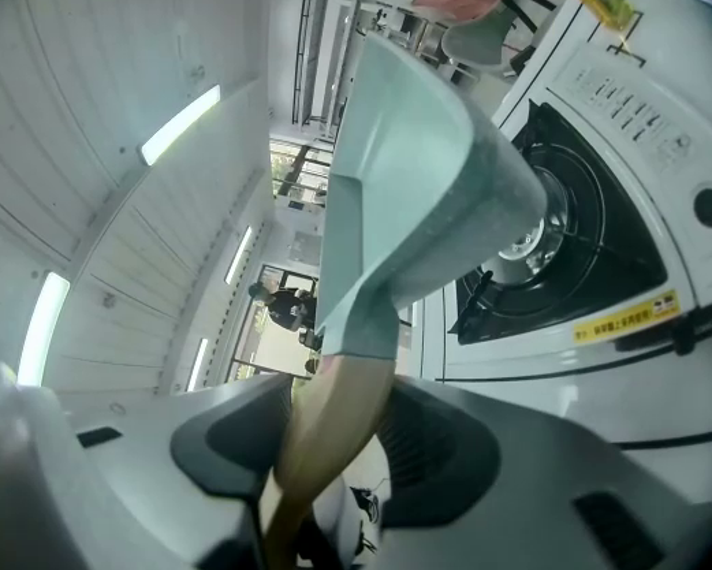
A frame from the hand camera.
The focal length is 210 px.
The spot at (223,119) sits 1940 mm from the camera.
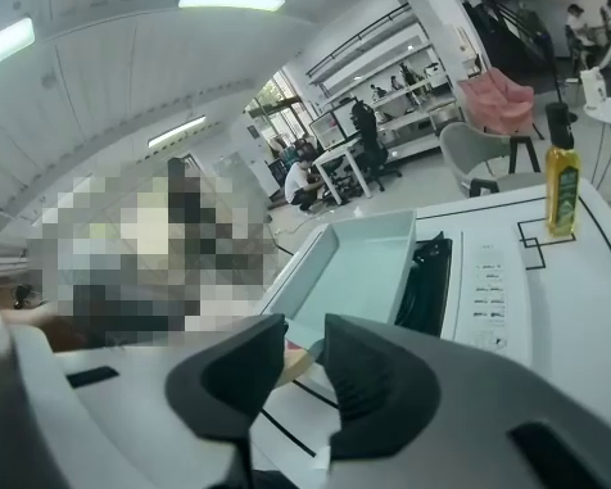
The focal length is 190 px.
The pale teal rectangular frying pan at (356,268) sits 284 mm from the camera.
